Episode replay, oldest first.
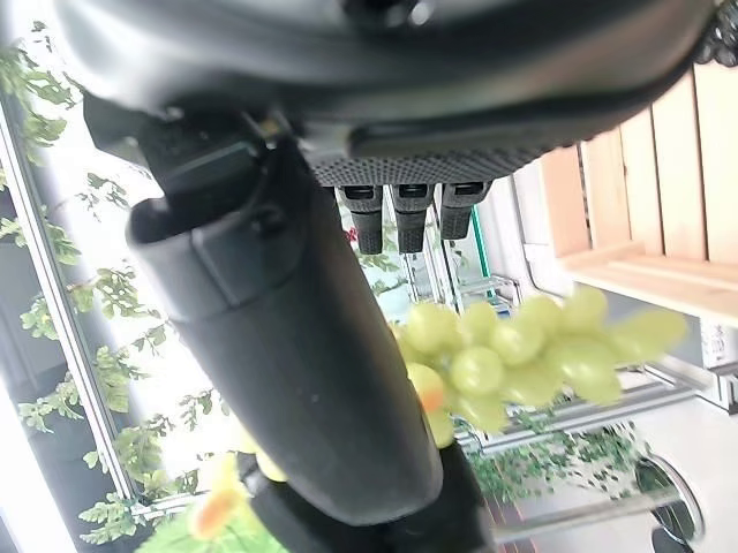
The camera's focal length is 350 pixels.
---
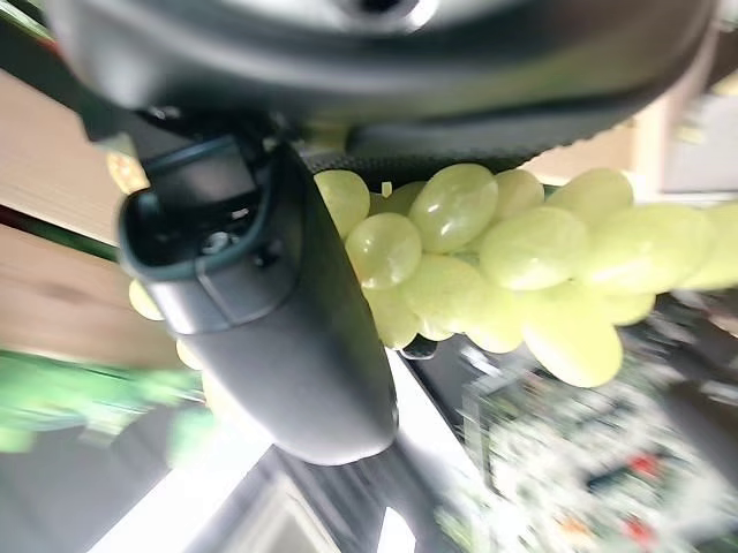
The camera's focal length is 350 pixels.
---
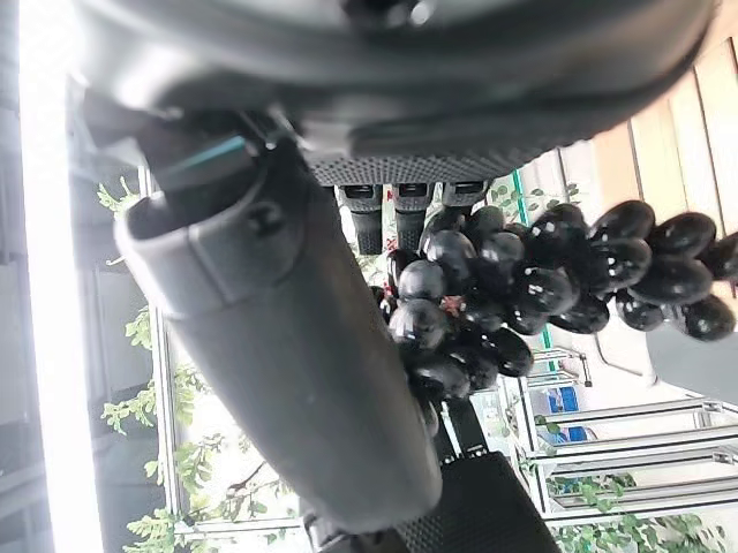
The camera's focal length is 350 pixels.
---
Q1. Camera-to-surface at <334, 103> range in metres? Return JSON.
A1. {"answer_m": 0.048}

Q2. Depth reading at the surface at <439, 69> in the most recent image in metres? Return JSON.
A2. {"answer_m": 0.043}

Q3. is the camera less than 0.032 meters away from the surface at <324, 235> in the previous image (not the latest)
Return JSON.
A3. {"answer": false}

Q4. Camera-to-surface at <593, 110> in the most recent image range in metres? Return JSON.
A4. {"answer_m": 0.051}

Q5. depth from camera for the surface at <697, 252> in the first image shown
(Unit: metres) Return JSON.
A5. {"answer_m": 0.442}

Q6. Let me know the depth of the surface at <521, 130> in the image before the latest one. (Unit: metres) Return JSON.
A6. {"answer_m": 0.058}

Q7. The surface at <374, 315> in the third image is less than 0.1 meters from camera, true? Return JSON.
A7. {"answer": true}

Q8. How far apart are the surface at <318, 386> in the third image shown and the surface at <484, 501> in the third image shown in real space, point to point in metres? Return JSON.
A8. {"answer_m": 0.183}

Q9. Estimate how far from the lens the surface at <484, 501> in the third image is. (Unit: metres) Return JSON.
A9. {"answer_m": 0.195}

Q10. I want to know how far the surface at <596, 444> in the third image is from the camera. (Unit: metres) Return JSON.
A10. {"answer_m": 0.961}

